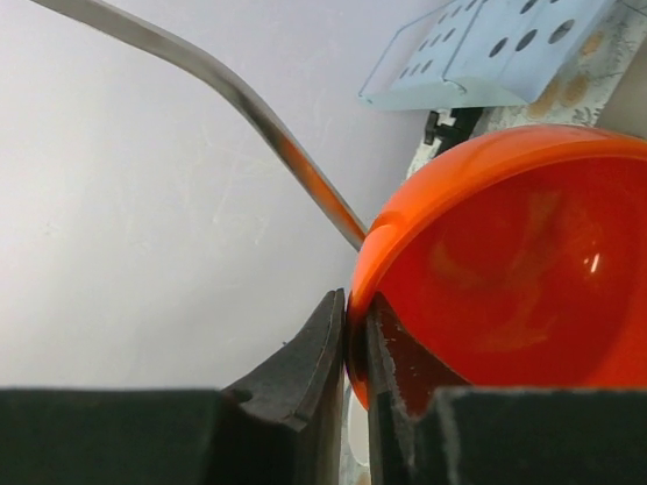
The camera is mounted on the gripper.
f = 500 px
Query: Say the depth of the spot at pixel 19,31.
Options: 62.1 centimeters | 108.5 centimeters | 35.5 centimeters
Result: 62.1 centimeters
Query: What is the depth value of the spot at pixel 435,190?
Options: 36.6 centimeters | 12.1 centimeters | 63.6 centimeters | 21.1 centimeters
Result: 12.1 centimeters
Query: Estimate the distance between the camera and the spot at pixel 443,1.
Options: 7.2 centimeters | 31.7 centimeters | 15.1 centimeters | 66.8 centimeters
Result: 66.8 centimeters
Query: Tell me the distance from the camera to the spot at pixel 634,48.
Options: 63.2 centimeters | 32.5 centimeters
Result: 32.5 centimeters
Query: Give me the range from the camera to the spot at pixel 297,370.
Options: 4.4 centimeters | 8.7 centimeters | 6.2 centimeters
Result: 8.7 centimeters
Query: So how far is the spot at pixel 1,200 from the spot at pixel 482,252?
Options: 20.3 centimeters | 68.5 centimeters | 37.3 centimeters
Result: 68.5 centimeters
